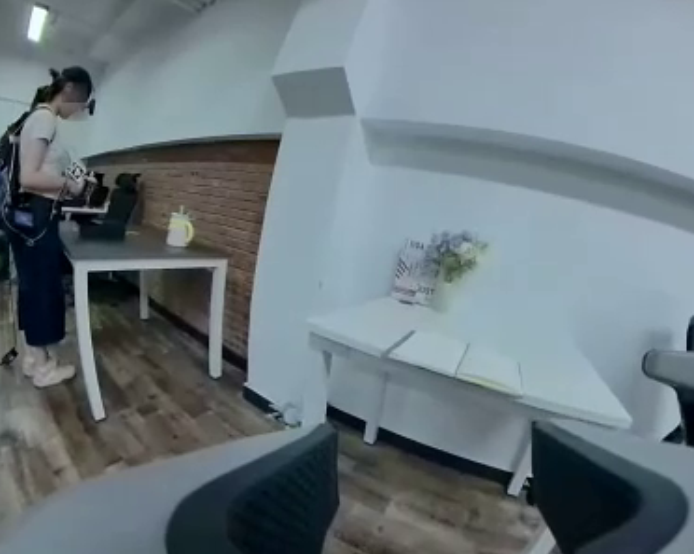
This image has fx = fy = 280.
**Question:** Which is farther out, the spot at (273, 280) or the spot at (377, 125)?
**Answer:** That would be the spot at (273, 280).

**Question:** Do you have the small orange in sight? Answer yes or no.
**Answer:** no

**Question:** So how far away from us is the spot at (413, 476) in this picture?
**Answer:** I'd estimate 1.07 m.

